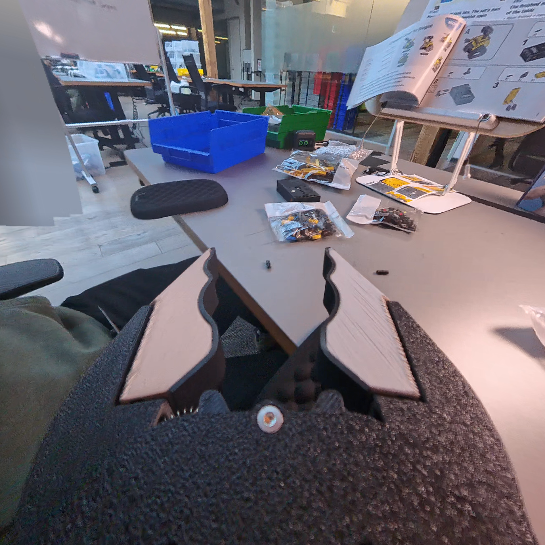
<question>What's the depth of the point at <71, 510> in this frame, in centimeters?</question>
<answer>4.0 cm</answer>
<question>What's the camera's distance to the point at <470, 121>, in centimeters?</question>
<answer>38.7 cm</answer>
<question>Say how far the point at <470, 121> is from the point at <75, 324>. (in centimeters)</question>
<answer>69.7 cm</answer>
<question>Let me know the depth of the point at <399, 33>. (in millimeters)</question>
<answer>437 mm</answer>
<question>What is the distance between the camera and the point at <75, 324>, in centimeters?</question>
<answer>32.0 cm</answer>
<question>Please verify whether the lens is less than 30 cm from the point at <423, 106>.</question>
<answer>no</answer>
